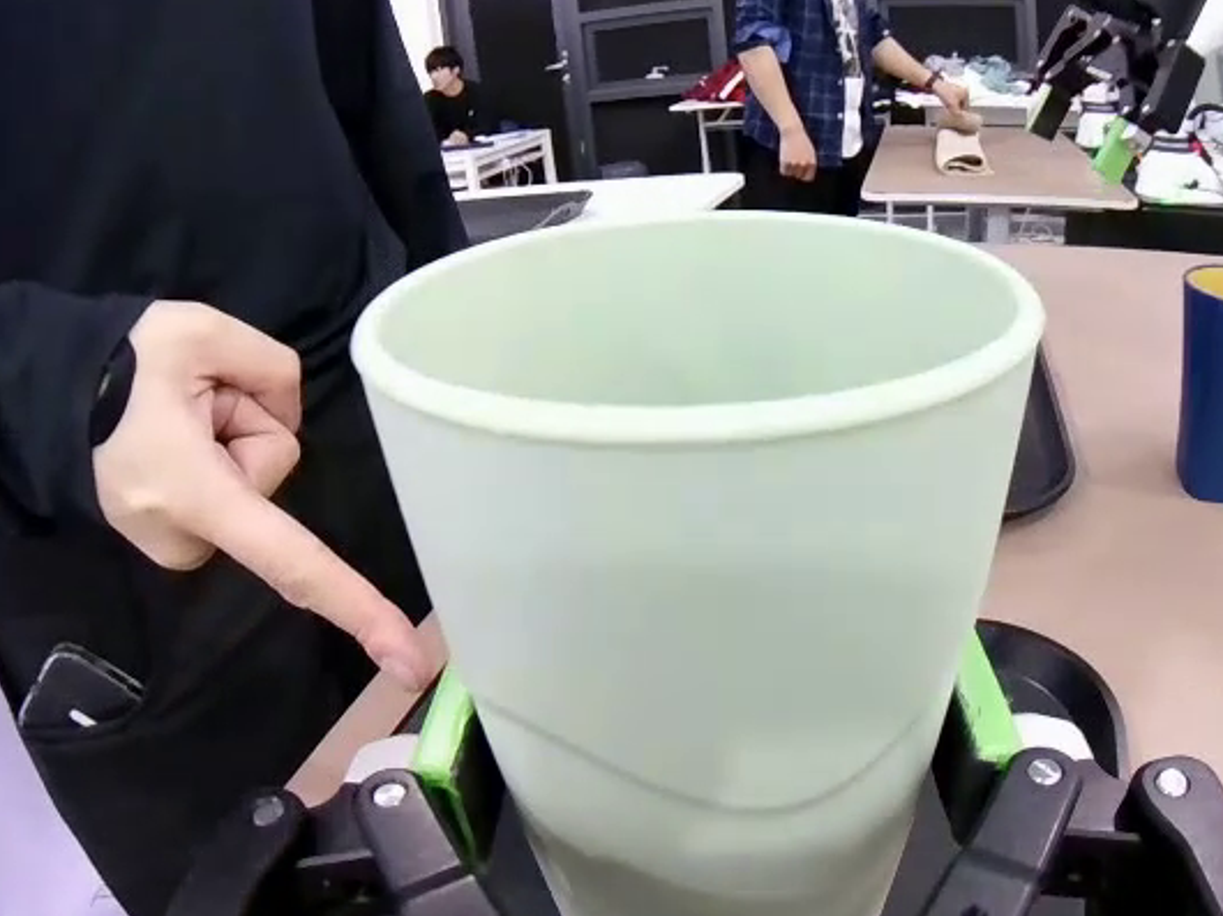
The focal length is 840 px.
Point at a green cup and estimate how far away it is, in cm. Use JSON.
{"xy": [693, 501], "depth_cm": 6.8}
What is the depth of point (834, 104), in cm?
200.7
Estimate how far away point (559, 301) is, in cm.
12.7
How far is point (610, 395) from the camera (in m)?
0.136
